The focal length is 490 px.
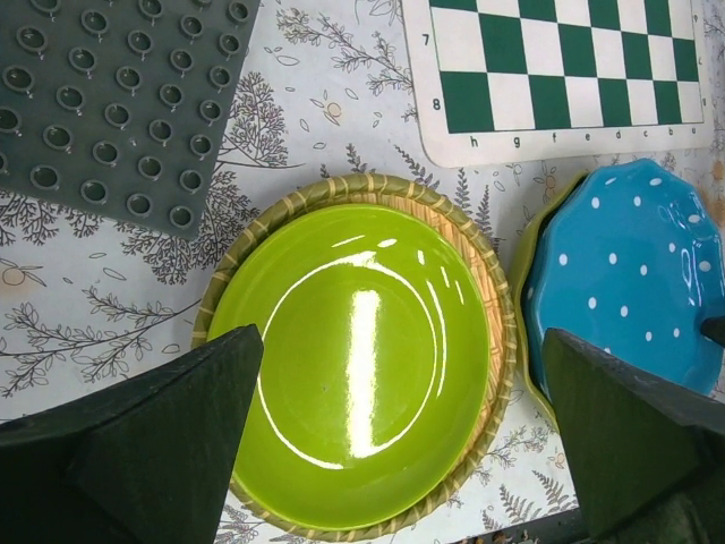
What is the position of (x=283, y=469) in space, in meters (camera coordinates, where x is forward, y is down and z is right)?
(0.214, 0.086, -0.034)

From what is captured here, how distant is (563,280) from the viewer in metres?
0.29

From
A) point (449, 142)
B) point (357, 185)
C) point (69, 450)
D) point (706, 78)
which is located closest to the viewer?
point (69, 450)

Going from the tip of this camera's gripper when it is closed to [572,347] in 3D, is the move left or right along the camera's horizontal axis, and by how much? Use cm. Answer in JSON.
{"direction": "right", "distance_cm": 4.3}

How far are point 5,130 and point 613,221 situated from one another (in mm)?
323

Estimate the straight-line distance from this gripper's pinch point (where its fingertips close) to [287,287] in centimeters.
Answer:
8.3

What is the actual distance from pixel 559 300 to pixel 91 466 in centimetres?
26.6

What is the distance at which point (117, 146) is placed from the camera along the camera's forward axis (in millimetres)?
200

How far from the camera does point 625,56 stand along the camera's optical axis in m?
0.37

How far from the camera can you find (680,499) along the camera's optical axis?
70 millimetres

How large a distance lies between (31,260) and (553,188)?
0.29m

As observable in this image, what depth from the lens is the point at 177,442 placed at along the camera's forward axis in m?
0.10

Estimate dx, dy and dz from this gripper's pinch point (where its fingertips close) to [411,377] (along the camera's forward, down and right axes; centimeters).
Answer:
(10.9, 3.6, 1.6)

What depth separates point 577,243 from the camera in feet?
0.97

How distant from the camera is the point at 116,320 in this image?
0.687ft

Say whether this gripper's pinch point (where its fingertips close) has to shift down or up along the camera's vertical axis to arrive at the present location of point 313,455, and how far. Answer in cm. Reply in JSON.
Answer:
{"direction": "down", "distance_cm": 6.4}

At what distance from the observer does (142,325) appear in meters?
0.21

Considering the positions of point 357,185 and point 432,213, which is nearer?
point 357,185

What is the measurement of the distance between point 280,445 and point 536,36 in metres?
0.30

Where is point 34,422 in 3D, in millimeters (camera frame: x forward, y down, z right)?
(81, 24, -52)

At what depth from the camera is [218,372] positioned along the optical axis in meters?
0.12

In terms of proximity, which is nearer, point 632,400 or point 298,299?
point 632,400

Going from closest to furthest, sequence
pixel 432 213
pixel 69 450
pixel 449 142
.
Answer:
1. pixel 69 450
2. pixel 432 213
3. pixel 449 142

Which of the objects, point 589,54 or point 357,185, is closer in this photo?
point 357,185

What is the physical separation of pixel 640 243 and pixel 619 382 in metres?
0.28

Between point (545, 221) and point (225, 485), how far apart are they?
237 millimetres

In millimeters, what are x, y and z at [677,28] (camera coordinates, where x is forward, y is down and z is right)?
(401, -212, 275)
